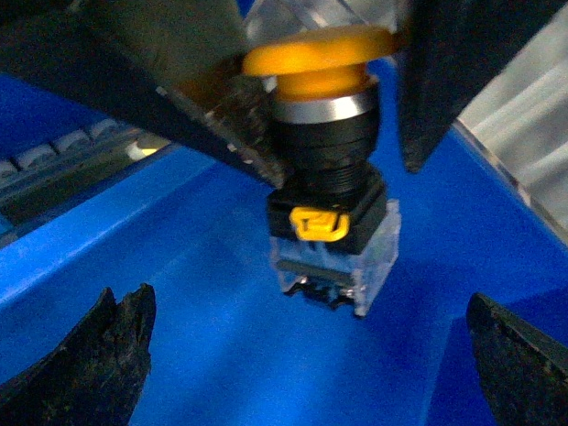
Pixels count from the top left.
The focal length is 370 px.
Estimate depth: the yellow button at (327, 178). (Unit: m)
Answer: Somewhere near 0.093 m.
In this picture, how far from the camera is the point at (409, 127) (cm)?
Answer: I'd say 7.9 cm.
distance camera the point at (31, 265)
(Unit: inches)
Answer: Roughly 5.1 in from the viewpoint.
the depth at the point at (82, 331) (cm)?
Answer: Its depth is about 7.8 cm.
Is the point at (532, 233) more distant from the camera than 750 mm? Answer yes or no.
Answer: No
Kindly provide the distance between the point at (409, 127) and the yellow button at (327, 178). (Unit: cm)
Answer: It comes to 2.3 cm.
